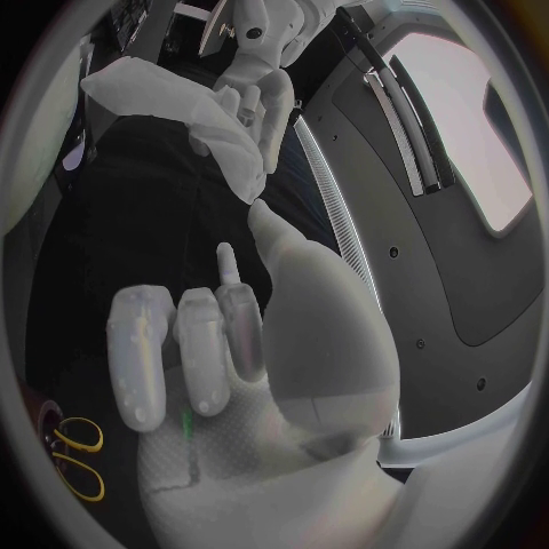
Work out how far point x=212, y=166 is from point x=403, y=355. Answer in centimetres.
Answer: 178.6 centimetres
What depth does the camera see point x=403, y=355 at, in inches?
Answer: 36.0 inches
